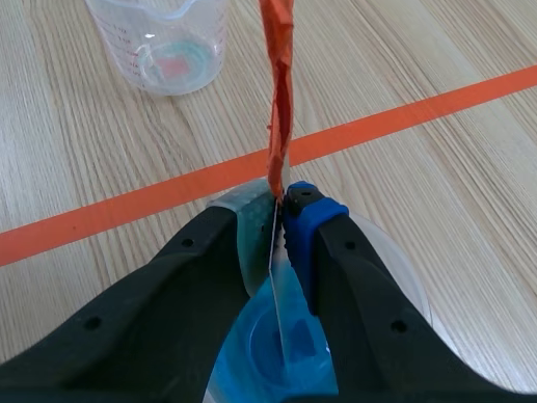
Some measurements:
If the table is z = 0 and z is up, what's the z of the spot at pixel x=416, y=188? 0 mm
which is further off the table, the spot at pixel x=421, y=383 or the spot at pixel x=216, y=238 the spot at pixel x=421, y=383
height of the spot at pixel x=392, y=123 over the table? 0 mm
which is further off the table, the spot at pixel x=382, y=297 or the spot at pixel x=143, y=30 the spot at pixel x=382, y=297
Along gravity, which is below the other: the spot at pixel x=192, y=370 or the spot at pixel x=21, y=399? the spot at pixel x=192, y=370
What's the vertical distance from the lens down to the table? 244 mm
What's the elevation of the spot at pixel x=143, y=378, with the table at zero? 166 mm
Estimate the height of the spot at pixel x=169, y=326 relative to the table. 163 mm
